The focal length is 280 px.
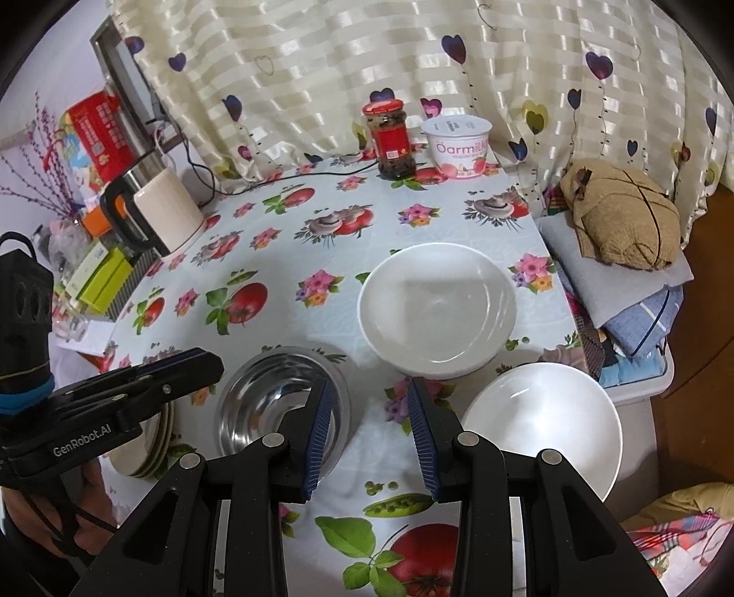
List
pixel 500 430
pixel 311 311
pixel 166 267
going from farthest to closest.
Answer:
pixel 166 267 > pixel 311 311 > pixel 500 430

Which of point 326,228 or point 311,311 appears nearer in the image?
point 311,311

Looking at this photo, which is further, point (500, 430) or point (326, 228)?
point (326, 228)

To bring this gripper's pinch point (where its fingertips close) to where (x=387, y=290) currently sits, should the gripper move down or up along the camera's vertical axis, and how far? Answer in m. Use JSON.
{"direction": "up", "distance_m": 0.053}

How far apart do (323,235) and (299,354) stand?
21.8 centimetres

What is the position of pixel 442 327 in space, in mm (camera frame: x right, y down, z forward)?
(60, 12, 216)

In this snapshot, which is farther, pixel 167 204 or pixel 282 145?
pixel 282 145

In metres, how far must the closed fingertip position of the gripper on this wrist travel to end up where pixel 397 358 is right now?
0.054

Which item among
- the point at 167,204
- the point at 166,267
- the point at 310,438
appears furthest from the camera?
the point at 166,267

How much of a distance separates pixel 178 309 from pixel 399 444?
0.401 metres

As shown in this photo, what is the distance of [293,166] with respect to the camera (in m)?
0.583

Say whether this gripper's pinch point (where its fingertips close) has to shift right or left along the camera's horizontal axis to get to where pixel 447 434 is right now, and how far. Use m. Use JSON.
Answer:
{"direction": "right", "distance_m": 0.025}

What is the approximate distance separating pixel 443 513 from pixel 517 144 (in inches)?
21.52

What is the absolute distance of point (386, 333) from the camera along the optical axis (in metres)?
0.201

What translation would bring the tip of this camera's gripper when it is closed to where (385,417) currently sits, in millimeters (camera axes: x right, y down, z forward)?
(15, 49, 91)

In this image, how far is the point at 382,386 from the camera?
23.7 cm

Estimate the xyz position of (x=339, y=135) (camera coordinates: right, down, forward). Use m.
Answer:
(-0.056, -0.371, 0.507)

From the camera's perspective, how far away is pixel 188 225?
501mm

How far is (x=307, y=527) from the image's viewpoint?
6.94 inches

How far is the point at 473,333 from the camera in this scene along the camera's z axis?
200 millimetres

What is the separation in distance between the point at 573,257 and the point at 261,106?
67.9 centimetres

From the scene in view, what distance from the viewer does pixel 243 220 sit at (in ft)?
1.661

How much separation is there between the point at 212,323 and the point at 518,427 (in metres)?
0.368

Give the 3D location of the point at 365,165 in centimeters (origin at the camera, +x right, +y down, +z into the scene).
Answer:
(-0.1, -29.2, 50.8)

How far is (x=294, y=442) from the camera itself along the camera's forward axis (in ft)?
0.256

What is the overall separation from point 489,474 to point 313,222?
1.376 feet

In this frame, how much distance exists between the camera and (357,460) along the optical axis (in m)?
0.204
